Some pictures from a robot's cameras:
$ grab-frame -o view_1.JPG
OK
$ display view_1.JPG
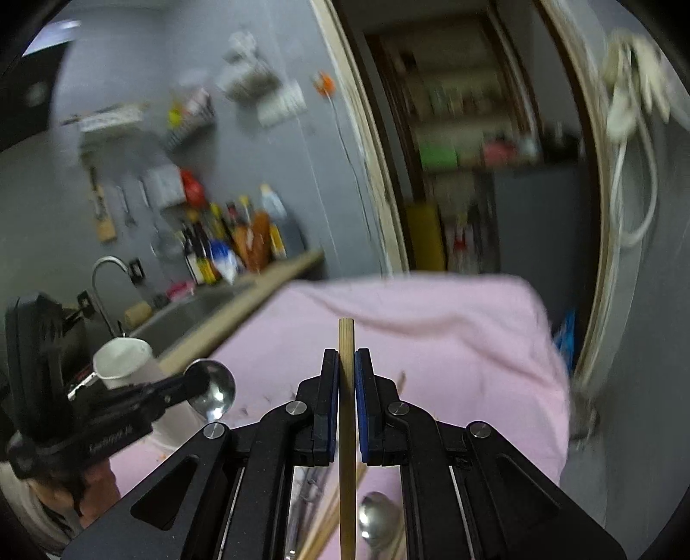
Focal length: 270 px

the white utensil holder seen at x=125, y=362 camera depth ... 10 inches
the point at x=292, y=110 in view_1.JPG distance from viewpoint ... 26 inches
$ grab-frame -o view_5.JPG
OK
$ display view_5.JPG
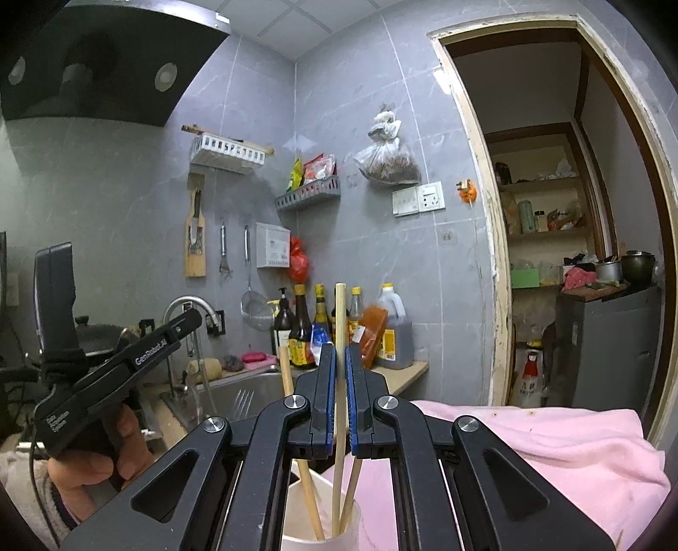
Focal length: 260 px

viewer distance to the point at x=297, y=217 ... 43 inches
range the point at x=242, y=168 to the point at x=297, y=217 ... 13 inches
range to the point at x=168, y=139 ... 25 inches
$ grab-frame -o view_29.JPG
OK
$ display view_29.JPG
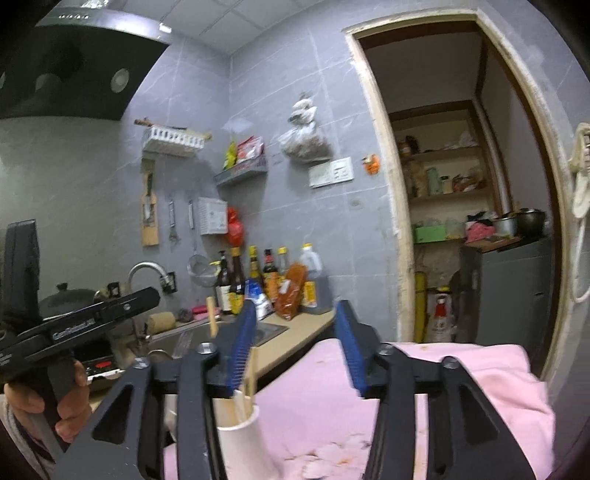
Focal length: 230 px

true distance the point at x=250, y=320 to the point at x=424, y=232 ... 74 inches
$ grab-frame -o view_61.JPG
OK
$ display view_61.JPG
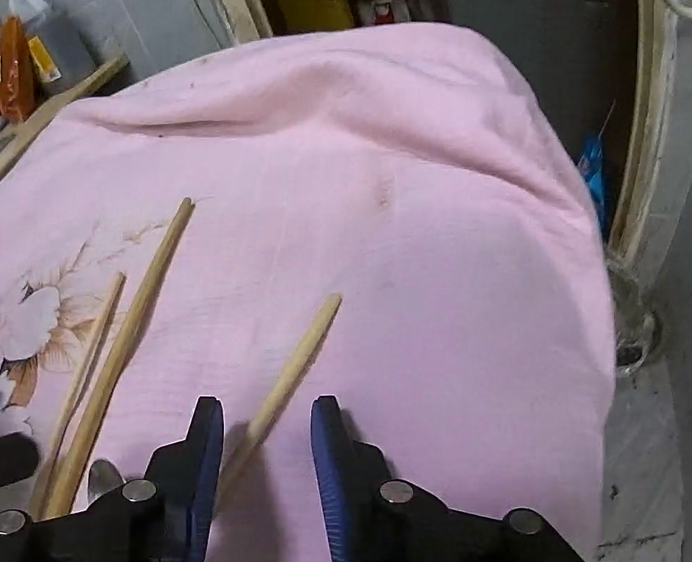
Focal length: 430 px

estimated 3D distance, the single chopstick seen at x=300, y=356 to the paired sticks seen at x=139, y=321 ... 3 inches
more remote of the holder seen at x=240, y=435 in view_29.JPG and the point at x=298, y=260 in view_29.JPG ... The point at x=298, y=260 in view_29.JPG
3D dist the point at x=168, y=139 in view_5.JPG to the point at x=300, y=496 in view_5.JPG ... 38 inches
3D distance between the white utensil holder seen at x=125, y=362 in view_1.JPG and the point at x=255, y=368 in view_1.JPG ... 8 inches
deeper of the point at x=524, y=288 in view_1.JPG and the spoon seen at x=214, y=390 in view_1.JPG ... The point at x=524, y=288 in view_1.JPG
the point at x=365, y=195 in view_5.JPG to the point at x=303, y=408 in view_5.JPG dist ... 35 inches
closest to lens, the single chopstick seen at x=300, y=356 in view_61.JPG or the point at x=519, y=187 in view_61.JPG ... The single chopstick seen at x=300, y=356 in view_61.JPG
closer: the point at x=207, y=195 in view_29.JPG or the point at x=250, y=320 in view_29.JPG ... The point at x=250, y=320 in view_29.JPG
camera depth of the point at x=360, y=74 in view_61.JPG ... 8 inches
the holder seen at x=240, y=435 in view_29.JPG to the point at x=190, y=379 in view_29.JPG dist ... 5 inches
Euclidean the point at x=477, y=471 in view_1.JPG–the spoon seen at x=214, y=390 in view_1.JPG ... 7 inches
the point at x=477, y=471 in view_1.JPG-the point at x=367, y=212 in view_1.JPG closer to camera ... The point at x=477, y=471 in view_1.JPG
